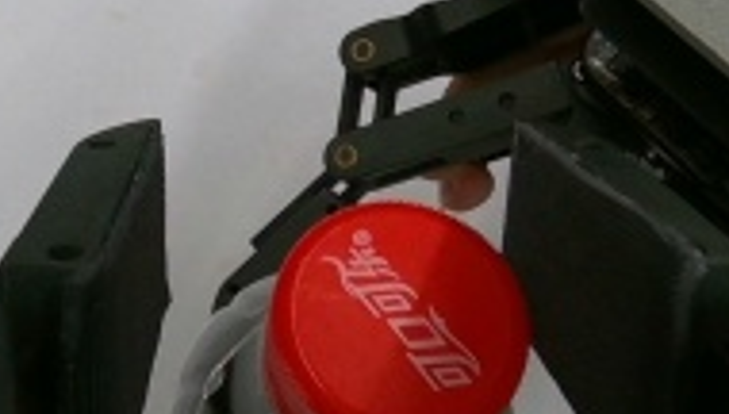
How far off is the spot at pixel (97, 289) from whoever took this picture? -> 0.076 metres
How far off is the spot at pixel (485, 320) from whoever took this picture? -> 0.110 metres
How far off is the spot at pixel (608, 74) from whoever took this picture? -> 0.159 metres
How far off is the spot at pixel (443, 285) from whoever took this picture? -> 0.112 metres
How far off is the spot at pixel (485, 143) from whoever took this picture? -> 0.170 metres
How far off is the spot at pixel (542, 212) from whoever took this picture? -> 0.103 metres
